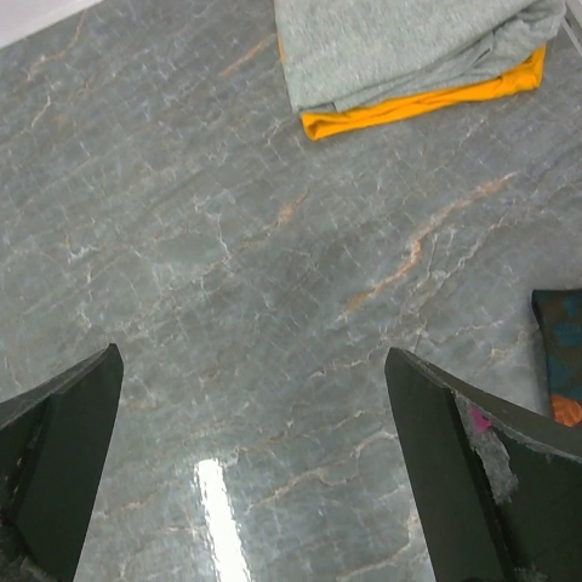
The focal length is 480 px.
Should the jaws be shifted right to match up with the cloth near (523, 78)?

Yes.

Moving forward 20 cm along where it's aimed, does the hand stay short of the cloth near (523, 78)?

Yes.

